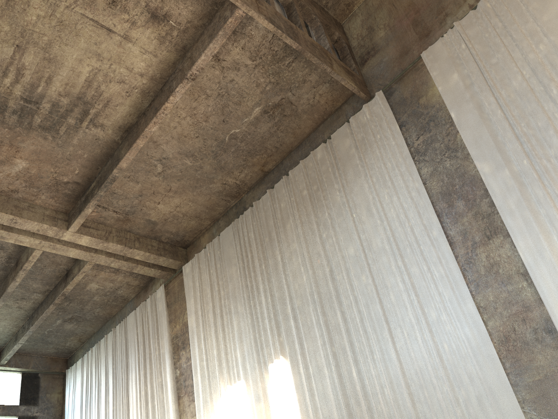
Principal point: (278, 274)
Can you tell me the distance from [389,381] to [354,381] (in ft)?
2.63

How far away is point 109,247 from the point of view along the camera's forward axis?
1321 cm

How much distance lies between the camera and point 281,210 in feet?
38.0

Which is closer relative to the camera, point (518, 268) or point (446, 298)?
point (518, 268)

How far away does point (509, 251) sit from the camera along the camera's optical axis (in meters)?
7.47

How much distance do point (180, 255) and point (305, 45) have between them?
24.7 feet

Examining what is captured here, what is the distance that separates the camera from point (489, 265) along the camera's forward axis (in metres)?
7.65

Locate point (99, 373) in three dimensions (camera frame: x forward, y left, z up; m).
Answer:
(17.16, 6.44, -3.55)

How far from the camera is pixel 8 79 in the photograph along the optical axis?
905 centimetres

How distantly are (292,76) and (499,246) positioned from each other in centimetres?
555

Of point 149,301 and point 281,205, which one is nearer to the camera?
point 281,205

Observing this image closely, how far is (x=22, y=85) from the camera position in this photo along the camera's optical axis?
30.2 feet

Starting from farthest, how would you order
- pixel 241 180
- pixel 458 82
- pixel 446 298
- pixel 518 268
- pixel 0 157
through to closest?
pixel 241 180, pixel 0 157, pixel 458 82, pixel 446 298, pixel 518 268

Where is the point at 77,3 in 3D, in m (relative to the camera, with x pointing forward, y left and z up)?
(8.11, 3.42, 4.59)

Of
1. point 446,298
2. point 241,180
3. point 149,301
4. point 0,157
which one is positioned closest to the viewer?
point 446,298

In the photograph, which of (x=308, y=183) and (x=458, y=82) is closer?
(x=458, y=82)

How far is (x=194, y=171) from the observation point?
39.5 ft

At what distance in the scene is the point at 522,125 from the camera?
7593 millimetres

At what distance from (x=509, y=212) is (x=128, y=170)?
27.9 ft

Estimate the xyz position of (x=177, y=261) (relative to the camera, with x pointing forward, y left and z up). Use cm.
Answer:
(1442, 306, 38)

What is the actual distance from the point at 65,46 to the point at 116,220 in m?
5.19

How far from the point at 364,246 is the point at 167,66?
5.26 m

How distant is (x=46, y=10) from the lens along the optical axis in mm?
8120
